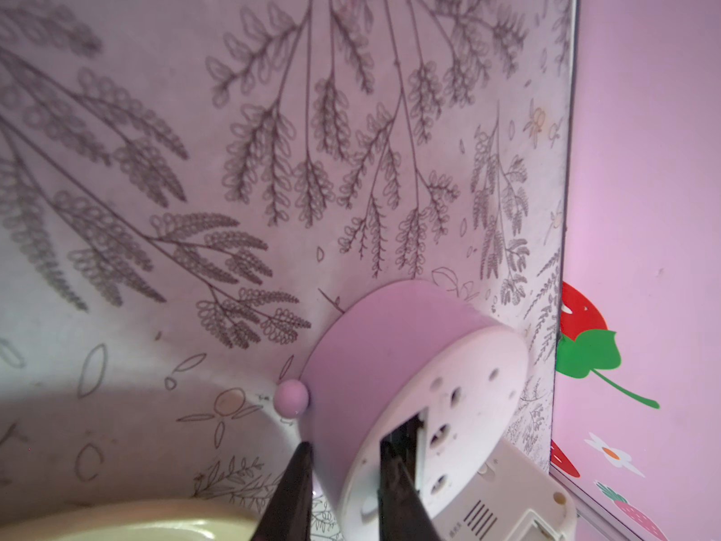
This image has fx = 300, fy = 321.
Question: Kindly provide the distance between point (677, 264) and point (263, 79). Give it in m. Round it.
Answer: 0.25 metres

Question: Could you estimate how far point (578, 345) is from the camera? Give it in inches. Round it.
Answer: 11 inches

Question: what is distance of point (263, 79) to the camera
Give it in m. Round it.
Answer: 0.06 metres

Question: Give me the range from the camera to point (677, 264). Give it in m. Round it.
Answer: 0.19 metres

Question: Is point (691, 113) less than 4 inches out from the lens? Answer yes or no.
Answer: No

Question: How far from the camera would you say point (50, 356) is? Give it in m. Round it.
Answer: 0.06 metres

